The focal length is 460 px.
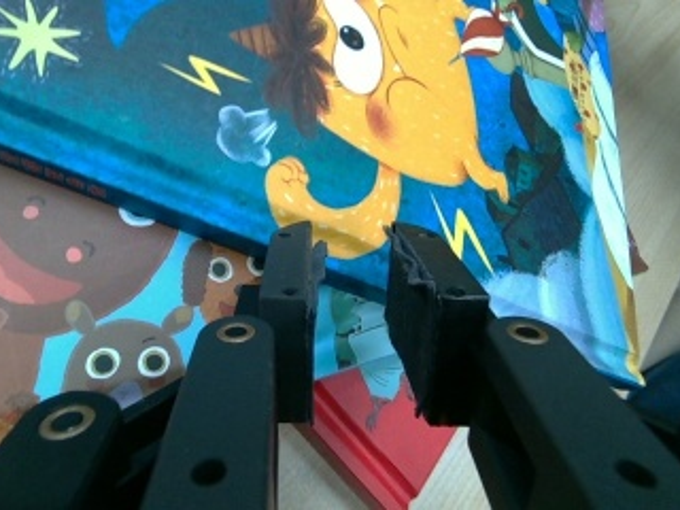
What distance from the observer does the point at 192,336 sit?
0.10m

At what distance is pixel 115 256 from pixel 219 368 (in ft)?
0.16

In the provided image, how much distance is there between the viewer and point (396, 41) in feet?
0.48

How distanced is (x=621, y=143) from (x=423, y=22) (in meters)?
0.16

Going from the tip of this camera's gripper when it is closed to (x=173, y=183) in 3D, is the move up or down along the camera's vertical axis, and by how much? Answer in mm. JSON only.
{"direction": "up", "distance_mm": 23}

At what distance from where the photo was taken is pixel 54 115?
0.09 metres

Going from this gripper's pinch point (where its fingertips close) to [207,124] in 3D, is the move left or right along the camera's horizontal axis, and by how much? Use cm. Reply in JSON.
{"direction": "left", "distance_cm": 3.2}

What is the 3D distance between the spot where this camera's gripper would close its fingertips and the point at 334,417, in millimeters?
34

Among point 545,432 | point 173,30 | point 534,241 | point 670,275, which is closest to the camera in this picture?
point 545,432

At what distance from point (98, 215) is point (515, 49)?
0.16 metres

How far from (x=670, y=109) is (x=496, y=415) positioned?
1.039 ft

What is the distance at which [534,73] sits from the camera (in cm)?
18.0

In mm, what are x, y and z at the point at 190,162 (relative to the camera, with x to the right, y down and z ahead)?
(-33, -20, 99)

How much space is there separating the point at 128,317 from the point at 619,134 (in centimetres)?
26.8

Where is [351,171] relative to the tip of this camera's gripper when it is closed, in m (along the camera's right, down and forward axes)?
(0.002, -0.029, 0.007)

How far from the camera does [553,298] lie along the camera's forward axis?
14.2 centimetres

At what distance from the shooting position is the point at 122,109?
0.10 meters

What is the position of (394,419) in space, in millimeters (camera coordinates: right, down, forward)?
(14, 45, 126)

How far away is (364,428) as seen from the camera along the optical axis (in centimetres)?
12.1

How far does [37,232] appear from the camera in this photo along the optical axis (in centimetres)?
8.7

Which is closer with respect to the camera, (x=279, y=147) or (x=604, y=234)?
(x=279, y=147)

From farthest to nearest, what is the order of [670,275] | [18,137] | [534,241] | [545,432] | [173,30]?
1. [670,275]
2. [534,241]
3. [173,30]
4. [18,137]
5. [545,432]

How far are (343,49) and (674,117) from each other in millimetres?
268

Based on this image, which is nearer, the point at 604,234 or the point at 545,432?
the point at 545,432

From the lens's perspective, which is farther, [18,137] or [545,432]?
[18,137]

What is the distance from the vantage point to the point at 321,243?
0.320ft

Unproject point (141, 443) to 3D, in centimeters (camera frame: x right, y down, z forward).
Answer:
(-2.7, 2.6, 6.2)
